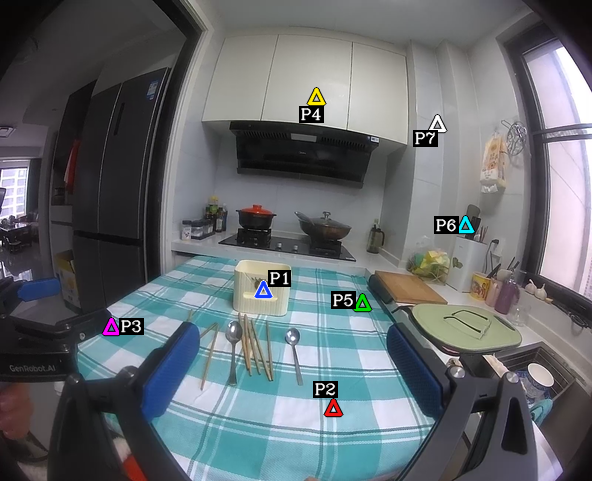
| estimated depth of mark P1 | 61.0 cm. |
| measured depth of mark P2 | 32.4 cm. |
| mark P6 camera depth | 89.8 cm. |
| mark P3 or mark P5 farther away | Mark P5. |
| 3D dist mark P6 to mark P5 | 71.7 cm. |
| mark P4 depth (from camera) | 106.4 cm. |
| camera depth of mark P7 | 93.9 cm. |
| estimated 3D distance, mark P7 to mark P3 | 166.0 cm. |
